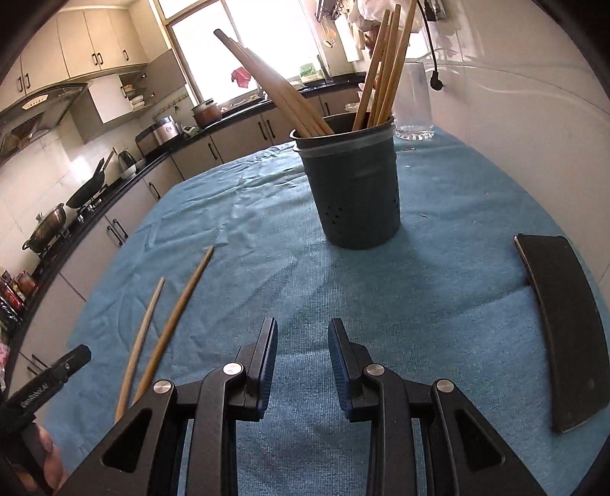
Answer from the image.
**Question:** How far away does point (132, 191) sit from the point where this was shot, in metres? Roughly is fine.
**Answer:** It's about 1.03 metres away.

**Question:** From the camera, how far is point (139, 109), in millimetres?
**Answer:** Estimated at 1312 millimetres.

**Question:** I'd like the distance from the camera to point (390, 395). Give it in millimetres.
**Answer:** The camera is 61 millimetres from point (390, 395).

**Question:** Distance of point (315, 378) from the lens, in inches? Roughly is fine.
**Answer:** Depth: 5 inches.

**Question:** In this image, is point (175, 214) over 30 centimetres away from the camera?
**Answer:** yes

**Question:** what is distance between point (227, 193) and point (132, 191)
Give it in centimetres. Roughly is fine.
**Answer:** Best guess: 108 centimetres.

